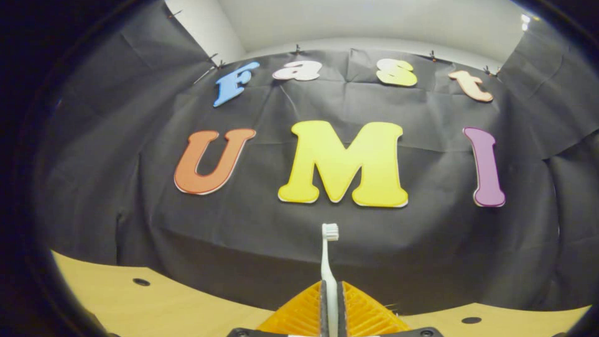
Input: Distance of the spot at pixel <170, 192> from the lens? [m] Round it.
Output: 0.63 metres
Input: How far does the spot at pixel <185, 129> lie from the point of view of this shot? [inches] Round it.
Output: 33 inches
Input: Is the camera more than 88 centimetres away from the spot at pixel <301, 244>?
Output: Nope
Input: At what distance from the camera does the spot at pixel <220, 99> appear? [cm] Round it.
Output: 91 centimetres
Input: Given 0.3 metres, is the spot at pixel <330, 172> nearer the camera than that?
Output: Nope
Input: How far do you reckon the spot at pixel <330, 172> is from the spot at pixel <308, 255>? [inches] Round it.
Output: 10 inches
